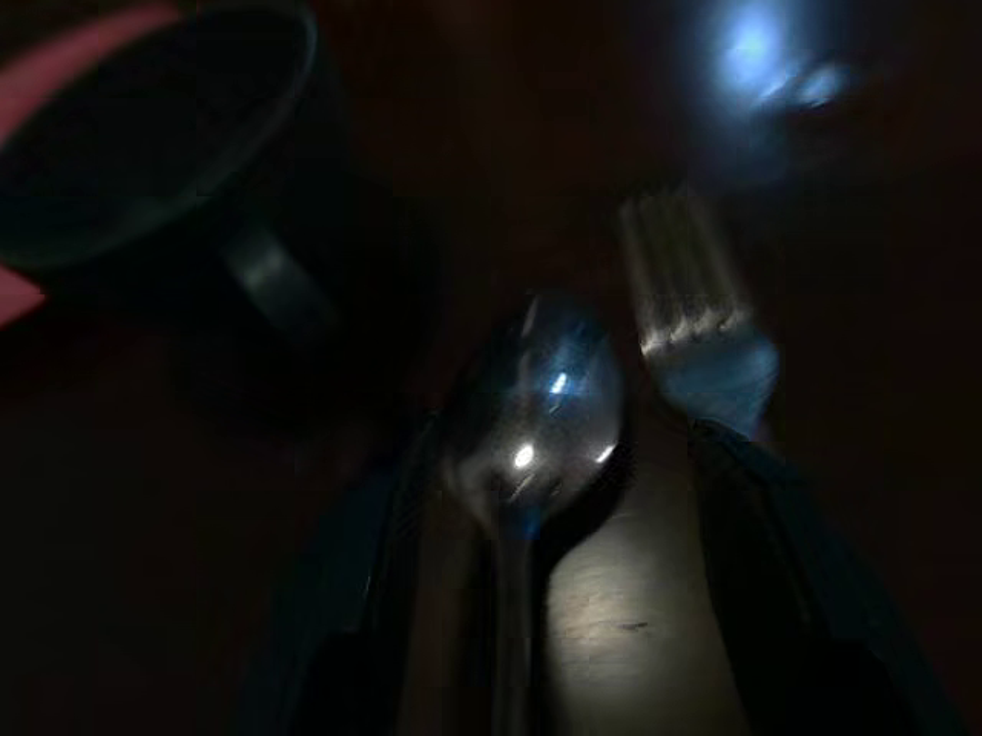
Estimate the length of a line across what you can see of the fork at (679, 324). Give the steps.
Actual size ≈ 2.8 cm
Edge pixels: (640, 343), (747, 293)
Size in the image = √((747 − 640)² + (343 − 293)²) = 118 px
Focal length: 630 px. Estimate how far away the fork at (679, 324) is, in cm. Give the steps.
Distance = focal length × actual size ÷ size in the image = 630 × 2.8 ÷ 118 = 14.9 cm
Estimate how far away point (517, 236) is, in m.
0.180
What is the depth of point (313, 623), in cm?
6.7
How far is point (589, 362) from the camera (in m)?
0.124
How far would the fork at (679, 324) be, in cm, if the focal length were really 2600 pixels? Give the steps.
Distance = focal length × actual size ÷ size in the image = 2600 × 2.8 ÷ 118 = 61.7 cm
